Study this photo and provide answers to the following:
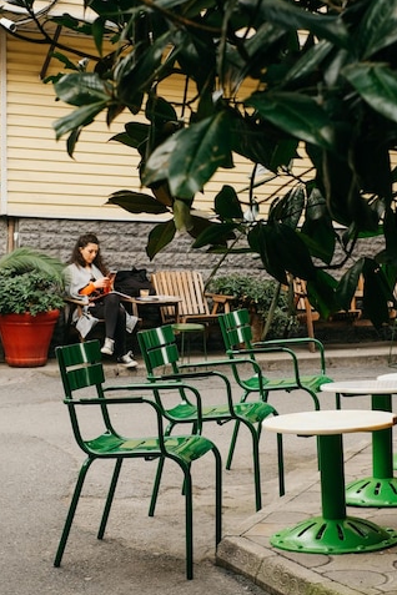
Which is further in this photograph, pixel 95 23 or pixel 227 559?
pixel 227 559

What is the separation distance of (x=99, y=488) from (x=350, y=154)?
5735 mm

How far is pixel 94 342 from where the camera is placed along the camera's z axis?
5.74 m

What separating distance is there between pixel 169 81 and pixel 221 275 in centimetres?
297

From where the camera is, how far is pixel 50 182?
14293 mm

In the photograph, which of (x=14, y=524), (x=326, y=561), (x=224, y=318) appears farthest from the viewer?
(x=224, y=318)

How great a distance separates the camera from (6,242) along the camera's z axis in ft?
46.4

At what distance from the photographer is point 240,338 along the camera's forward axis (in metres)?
8.02

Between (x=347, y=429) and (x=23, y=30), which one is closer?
(x=347, y=429)

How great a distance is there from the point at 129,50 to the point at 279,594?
3246 millimetres

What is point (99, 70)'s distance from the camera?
2.25 meters

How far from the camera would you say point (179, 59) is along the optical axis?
1699mm

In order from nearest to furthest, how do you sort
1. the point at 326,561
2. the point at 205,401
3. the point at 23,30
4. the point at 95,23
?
the point at 95,23, the point at 326,561, the point at 205,401, the point at 23,30

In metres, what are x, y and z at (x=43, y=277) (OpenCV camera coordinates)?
(-1.96, -0.25, 12.82)

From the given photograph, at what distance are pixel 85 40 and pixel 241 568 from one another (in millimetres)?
10444

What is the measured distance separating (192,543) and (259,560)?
658 millimetres

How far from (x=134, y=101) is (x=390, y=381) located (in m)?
5.01

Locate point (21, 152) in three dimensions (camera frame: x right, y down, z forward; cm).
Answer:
(-245, -201, 1414)

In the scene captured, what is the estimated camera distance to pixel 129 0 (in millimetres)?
2108

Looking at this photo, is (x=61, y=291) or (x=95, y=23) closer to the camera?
(x=95, y=23)

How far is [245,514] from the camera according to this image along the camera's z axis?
20.0ft

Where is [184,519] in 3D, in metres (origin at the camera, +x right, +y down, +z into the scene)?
(-0.08, 1.30, 5.97)

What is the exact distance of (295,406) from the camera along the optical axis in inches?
395
